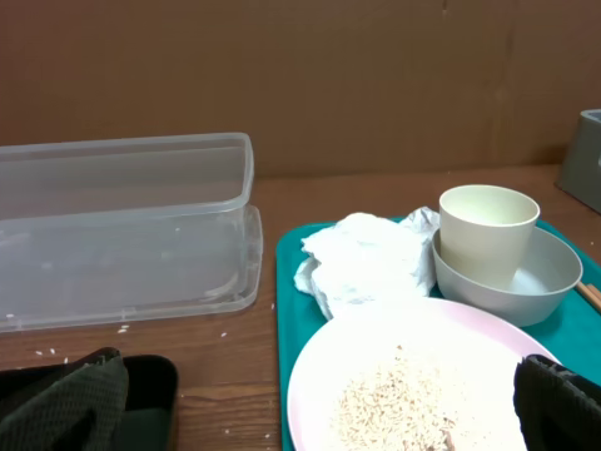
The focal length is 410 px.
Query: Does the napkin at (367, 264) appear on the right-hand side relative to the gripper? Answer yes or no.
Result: Yes
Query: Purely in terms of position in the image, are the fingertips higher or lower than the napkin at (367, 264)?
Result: Lower
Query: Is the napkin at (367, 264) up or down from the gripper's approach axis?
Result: Down
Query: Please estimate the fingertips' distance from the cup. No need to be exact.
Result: 30 cm
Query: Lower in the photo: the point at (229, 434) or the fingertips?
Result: The point at (229, 434)
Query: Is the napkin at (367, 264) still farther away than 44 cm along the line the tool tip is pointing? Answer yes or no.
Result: No
